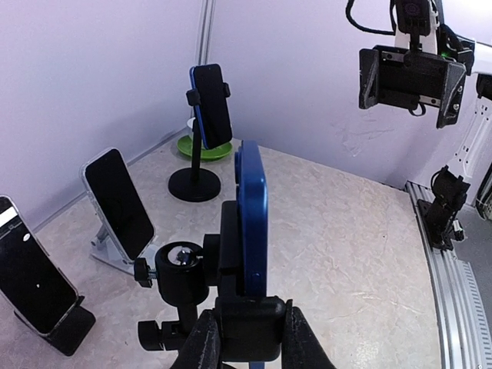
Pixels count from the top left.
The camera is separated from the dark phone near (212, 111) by 454 millimetres.
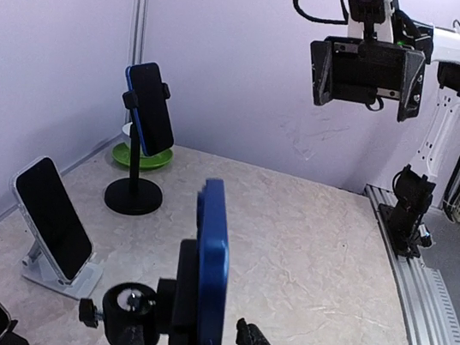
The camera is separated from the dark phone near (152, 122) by 471 millimetres.
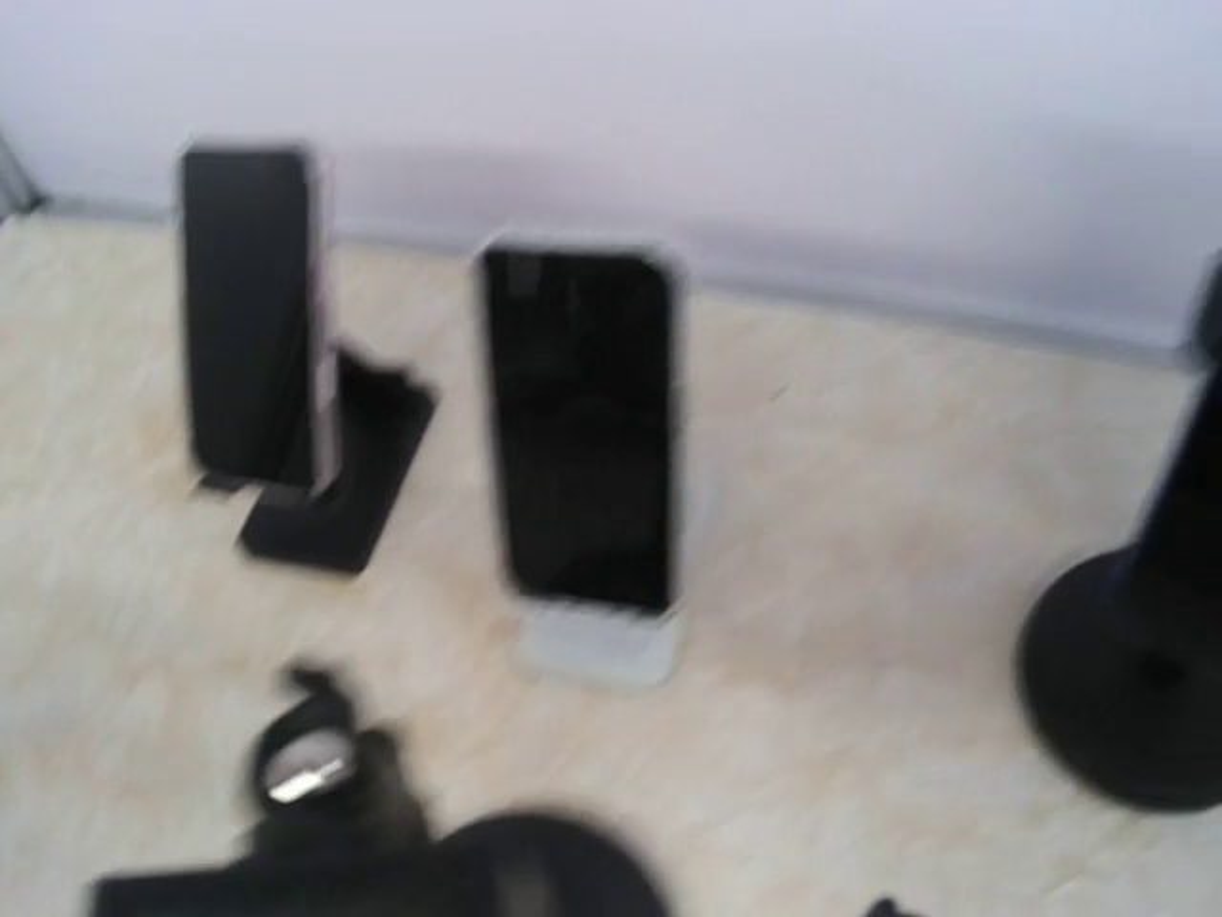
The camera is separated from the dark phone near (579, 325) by 320 millimetres.
